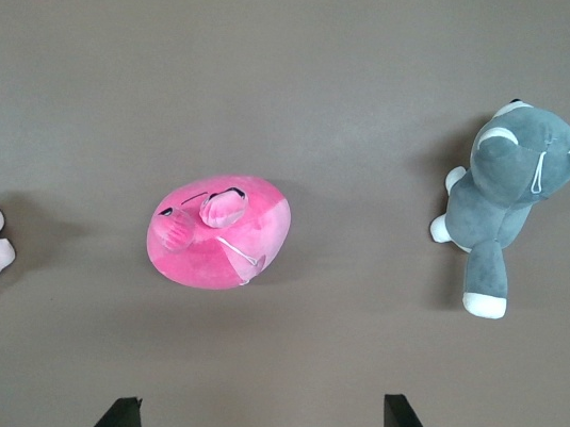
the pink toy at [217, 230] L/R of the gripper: Left
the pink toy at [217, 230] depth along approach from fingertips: 30.6 centimetres
